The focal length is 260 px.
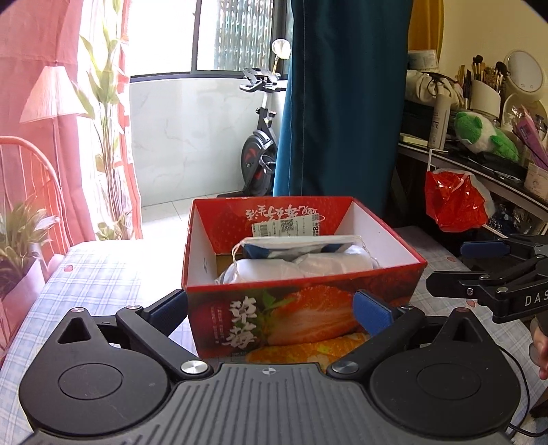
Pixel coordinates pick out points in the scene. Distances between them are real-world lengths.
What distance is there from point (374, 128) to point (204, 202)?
0.405 metres

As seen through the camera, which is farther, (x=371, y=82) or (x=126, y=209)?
(x=126, y=209)

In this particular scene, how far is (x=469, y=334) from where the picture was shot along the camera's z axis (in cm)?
6.5

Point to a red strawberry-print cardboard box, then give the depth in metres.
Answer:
[301,318], 0.289 metres

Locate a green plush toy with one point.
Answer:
(483, 137)

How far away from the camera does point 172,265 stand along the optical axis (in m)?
0.470

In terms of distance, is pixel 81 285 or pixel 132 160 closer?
pixel 81 285

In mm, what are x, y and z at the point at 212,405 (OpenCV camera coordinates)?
(-12, 38, 45)

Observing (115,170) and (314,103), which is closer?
(314,103)

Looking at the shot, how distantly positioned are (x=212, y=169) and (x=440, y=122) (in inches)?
72.92

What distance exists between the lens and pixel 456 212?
437 millimetres

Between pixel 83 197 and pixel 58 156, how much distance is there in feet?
0.527

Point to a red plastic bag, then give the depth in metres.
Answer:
(456,202), 0.433 metres

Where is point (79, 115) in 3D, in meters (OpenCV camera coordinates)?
(-0.495, -0.301, 0.479)

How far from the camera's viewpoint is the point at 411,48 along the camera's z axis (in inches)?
24.47

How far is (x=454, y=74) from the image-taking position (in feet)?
2.179

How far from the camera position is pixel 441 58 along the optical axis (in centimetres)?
68.1

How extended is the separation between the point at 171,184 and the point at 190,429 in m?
2.139

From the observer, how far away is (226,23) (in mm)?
1663

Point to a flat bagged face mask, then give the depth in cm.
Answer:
[298,244], 34.9 cm

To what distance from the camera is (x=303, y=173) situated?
0.570 m

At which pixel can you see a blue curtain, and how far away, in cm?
(343, 102), 49.6 cm
